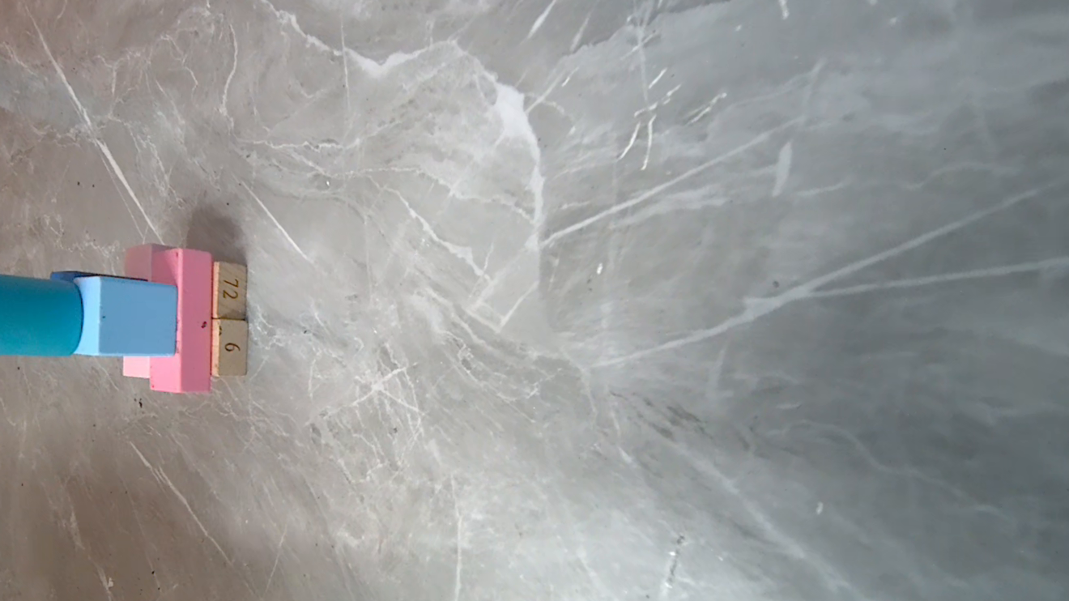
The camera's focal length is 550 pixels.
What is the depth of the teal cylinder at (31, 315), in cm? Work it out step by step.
Actual size ≈ 2.9 cm
Edges: (31, 278), (31, 355)
Size in pixels = 355 − 278 = 77 px
Depth = focal length × actual size / size in pixels = 550 × 2.9 / 77 = 20.7 cm
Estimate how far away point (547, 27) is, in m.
0.17
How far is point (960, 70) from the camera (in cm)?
11.0
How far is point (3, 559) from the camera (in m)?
0.49
